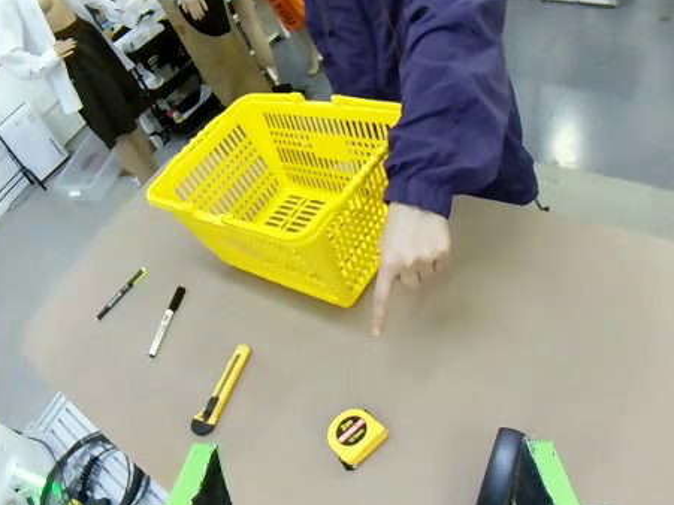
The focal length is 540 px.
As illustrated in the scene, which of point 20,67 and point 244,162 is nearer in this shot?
point 244,162

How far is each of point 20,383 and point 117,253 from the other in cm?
176.8

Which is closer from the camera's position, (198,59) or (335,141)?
(335,141)

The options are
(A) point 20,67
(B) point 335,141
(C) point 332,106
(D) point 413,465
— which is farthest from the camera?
(A) point 20,67

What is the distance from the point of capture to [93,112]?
7.218 feet

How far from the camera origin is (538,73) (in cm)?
256.5

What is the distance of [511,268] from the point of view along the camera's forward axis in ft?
2.300

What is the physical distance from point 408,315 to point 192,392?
1.090 feet

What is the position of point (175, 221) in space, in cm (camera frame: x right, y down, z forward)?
(-32.7, -6.4, 107.0)

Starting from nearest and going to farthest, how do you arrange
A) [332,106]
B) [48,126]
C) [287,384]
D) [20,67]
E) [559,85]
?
[287,384] → [332,106] → [20,67] → [559,85] → [48,126]

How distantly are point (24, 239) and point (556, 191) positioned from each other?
10.586 feet

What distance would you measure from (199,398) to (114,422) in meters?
0.161

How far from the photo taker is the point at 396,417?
2.028ft

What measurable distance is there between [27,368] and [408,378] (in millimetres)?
2405

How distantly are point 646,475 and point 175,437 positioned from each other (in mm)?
602

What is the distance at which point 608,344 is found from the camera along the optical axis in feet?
1.894

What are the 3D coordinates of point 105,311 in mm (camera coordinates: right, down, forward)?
(-438, 106, 961)

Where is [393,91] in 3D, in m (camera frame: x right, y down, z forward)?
(0.099, -0.287, 0.940)

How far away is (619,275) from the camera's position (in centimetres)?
63.1

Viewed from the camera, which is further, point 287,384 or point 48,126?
point 48,126

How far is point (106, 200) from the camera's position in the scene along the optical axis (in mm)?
3105

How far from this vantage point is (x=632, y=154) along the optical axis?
199.7 centimetres

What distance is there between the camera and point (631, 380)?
539 millimetres
